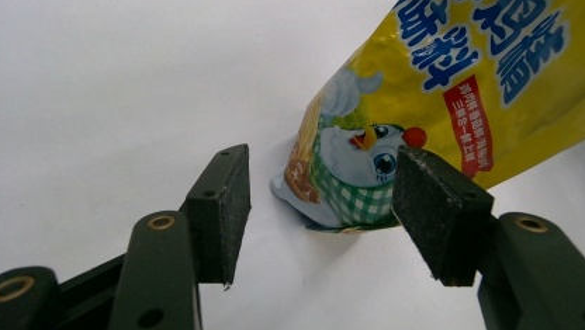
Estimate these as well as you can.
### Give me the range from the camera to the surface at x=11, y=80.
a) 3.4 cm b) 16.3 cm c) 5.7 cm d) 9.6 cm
b) 16.3 cm

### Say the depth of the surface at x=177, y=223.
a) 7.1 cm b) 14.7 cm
a) 7.1 cm

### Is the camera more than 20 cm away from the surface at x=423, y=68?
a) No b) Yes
a) No

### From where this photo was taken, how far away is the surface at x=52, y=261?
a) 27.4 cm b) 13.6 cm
b) 13.6 cm

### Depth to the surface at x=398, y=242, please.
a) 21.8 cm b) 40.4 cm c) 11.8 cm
a) 21.8 cm

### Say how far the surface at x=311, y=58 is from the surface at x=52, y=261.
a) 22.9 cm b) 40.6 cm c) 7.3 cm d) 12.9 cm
a) 22.9 cm

